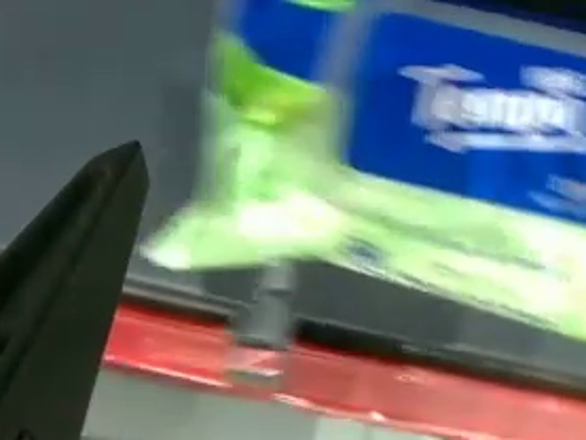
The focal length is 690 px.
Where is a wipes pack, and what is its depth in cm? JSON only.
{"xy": [451, 136], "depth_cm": 21.9}
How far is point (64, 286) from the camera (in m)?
0.088
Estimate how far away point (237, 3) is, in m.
0.256
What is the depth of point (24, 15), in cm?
27.5
